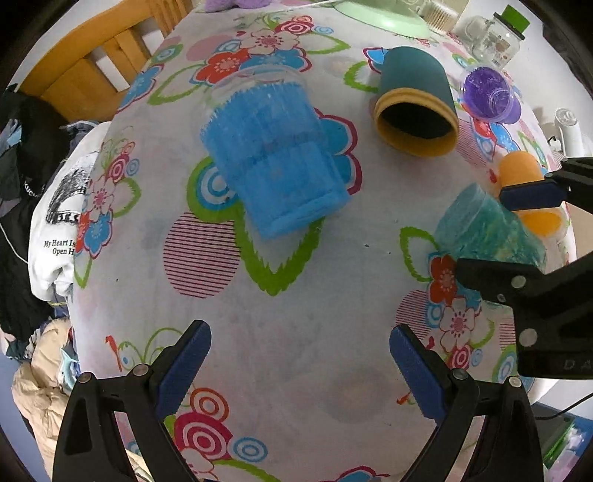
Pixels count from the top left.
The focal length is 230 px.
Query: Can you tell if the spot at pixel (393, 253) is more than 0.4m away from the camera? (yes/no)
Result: No.
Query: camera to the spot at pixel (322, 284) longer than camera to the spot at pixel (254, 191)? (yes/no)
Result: Yes.
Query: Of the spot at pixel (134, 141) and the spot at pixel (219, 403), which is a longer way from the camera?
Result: The spot at pixel (134, 141).
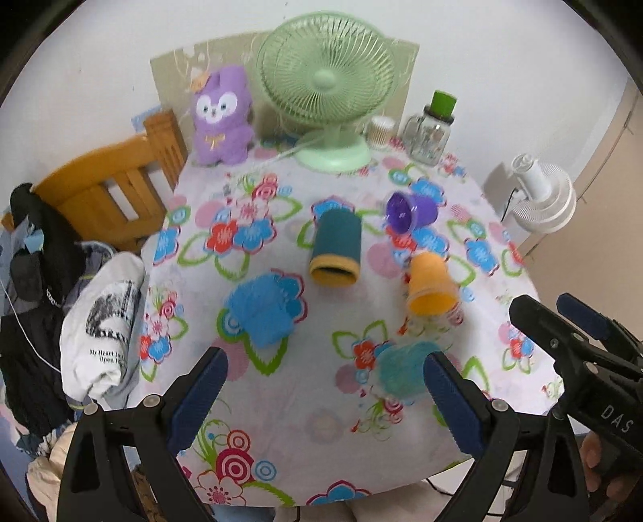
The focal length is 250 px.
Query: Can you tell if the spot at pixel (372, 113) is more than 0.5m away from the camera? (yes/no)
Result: No.
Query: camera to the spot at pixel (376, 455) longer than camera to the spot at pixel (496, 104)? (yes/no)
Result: No.
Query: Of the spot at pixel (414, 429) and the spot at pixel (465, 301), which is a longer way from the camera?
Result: The spot at pixel (465, 301).
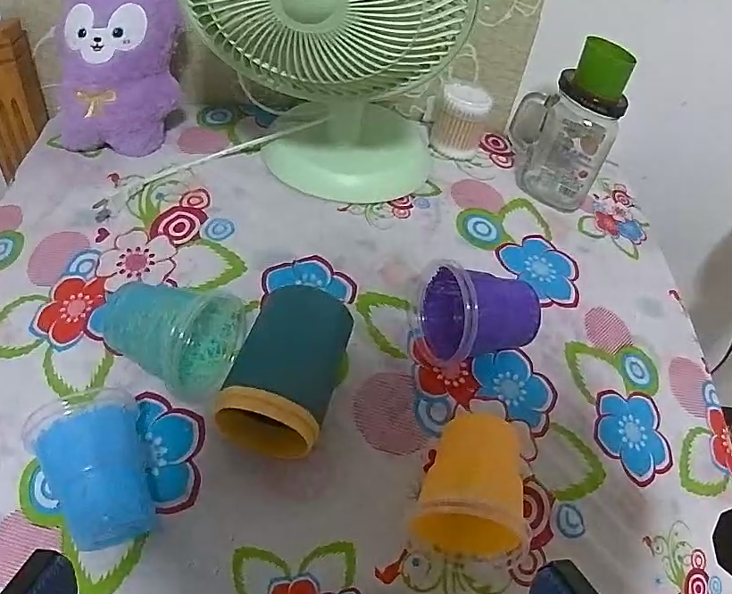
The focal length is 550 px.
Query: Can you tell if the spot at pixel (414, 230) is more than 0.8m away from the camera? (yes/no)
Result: No.
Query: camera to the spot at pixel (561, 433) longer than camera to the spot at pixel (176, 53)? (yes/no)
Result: No.
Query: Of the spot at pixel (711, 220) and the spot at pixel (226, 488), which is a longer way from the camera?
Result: The spot at pixel (711, 220).
